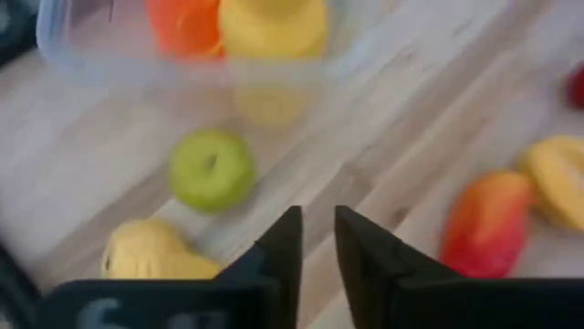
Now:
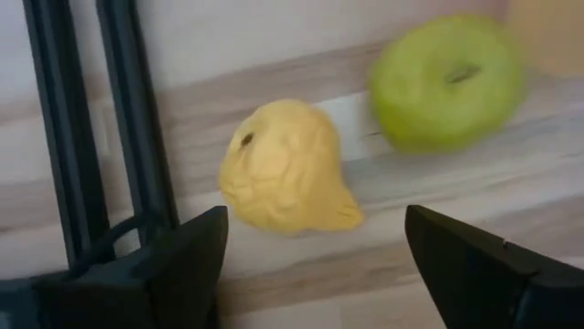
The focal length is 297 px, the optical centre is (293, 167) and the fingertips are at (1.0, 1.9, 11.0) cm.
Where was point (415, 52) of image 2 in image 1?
[181, 163]
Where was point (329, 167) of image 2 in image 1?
[168, 249]
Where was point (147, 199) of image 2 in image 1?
out of view
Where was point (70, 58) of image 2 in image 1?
out of view
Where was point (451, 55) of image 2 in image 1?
[199, 156]
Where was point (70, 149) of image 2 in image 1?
out of view
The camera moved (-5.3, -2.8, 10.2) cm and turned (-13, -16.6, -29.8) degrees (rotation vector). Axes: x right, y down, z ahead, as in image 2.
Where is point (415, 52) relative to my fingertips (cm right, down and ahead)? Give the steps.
Match in image 1: (181, 163)
Lens distortion: small
Without the rotation = (181, 163) rotated by (13, 16.6, 29.8) degrees = (299, 66)
Parallax in x = 299 − 415 = -116 px
Pixels from centre = 299 − 293 = 6 px
Depth = (focal length × move right − pixels from centre × move ahead) ÷ parallax = (297 × (-5.3) − 6 × 10.2) ÷ (-116) = (-1574.1 − 61.2) ÷ (-116) = -1635.3 ÷ (-116) = 14.1 cm
Right of the camera = (x − centre x) × depth ÷ focal length = (415 − 293) × 14.1 ÷ 297 = 5.8 cm
Down from the camera = (y − centre y) × depth ÷ focal length = (52 − 167) × 14.1 ÷ 297 = -5.5 cm
Offset = (right, down, depth) − fingertips = (5.8, -5.5, 14.1) − (1.0, 1.9, 11.0) = (4.8, -7.4, 3.1) cm
Would the fingertips close on that exact spot? no
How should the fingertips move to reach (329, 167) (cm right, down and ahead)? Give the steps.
Match in image 1: (168, 249)
Lens distortion: small
Without the rotation = (168, 249) rotated by (13, 16.6, 29.8) degrees = (254, 134)
Parallax in x = 254 − 329 = -75 px
Pixels from centre = 254 − 293 = -39 px
Depth = (focal length × move right − pixels from centre × move ahead) ÷ parallax = (297 × (-5.3) − (-39) × 10.2) ÷ (-75) = (-1574.1 − (-397.8)) ÷ (-75) = -1176.3 ÷ (-75) = 15.7 cm
Right of the camera = (x − centre x) × depth ÷ focal length = (329 − 293) × 15.7 ÷ 297 = 1.9 cm
Down from the camera = (y − centre y) × depth ÷ focal length = (167 − 167) × 15.7 ÷ 297 = 0.0 cm
Offset = (right, down, depth) − fingertips = (1.9, 0.0, 15.7) − (1.0, 1.9, 11.0) = (0.9, -1.9, 4.7) cm
Would the fingertips close on that exact spot? no
